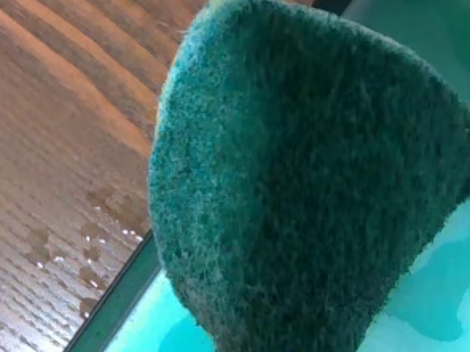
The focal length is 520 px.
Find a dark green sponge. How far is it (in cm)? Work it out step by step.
Pixel: (321, 158)
Edge pixels: (193, 314), (393, 42)
Span in pixels = √((393 − 193)² + (314 − 42)²) = 338 px
Real span ≈ 4.9 cm
Depth = focal length × real span / span in pixels = 520 × 4.9 / 338 = 7.5 cm
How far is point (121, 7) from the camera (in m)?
0.18
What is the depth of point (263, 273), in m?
0.07
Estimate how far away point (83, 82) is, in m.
0.18
